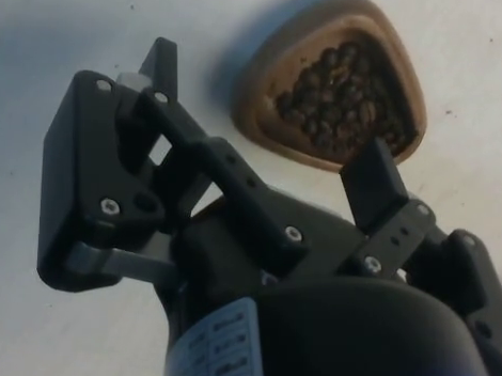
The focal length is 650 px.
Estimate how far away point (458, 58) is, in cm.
30.4
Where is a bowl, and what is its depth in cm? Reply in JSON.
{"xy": [329, 83], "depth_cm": 30.0}
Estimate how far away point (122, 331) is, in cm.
40.7
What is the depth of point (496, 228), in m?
0.38
